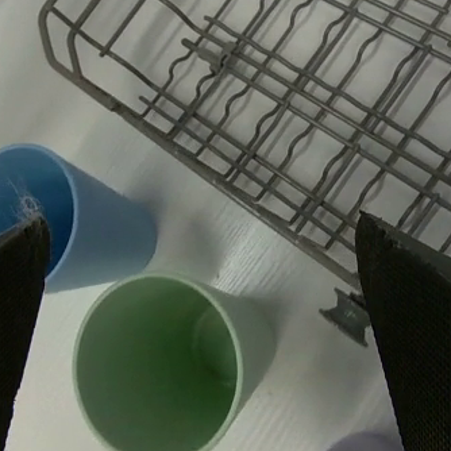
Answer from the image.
- With the camera held level facing north, which way from centre lies the blue cup, east or west?
A: east
B: west
- B
- If the blue cup were pushed a little toward the left edge of the frame, would it get farther from the centre?
A: yes
B: no
- A
- If this photo were printed as a transparency, would the dish rack at pixel <435, 80> appear on the left or right when viewed face-down?
A: right
B: left
- B
- To push the dish rack at pixel <435, 80> off the farther of the photo's left and right edges, which side of it do I poke, left or right?
A: left
B: right
- B
